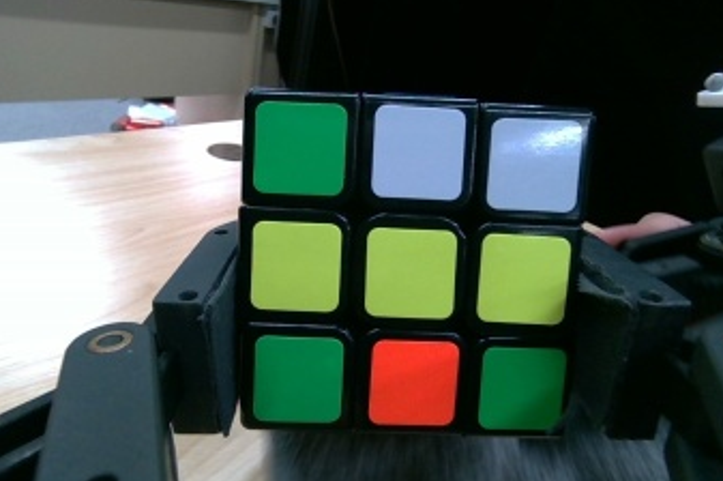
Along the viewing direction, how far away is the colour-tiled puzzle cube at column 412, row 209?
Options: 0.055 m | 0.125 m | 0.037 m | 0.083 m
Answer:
0.083 m
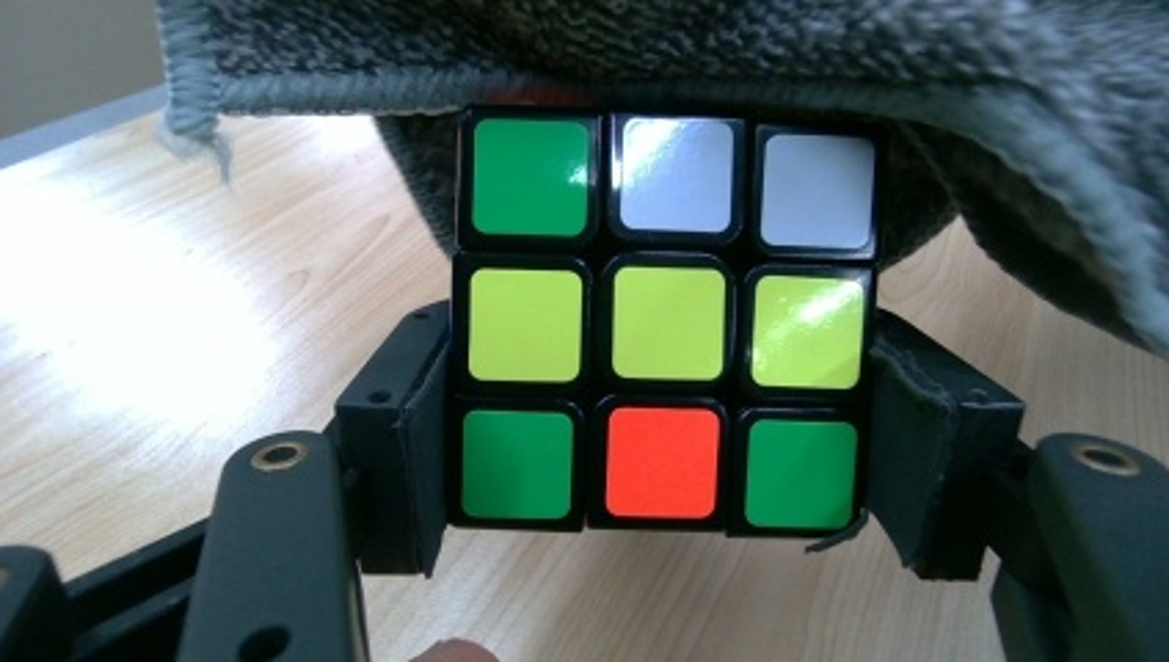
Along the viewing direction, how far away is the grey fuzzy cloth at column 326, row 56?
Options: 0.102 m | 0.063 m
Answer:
0.102 m
